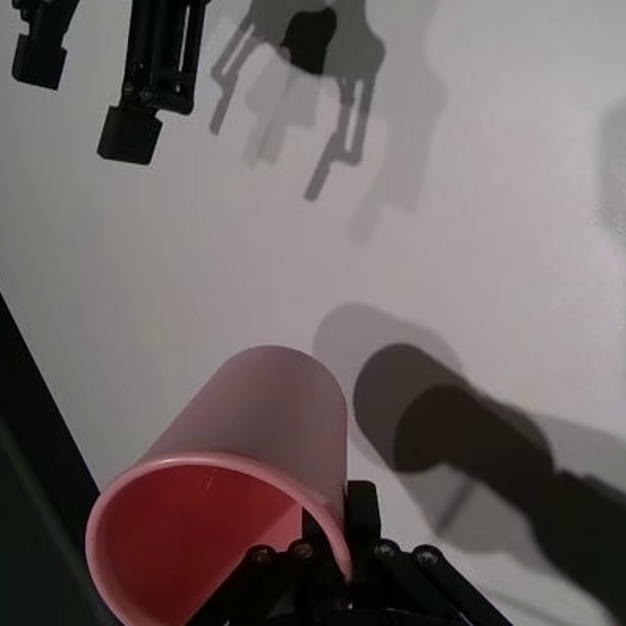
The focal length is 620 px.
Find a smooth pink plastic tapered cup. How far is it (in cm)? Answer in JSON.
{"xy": [253, 452], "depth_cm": 14.2}
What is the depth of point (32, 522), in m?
0.95
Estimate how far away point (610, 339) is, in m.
0.23
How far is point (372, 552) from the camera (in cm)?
13.9
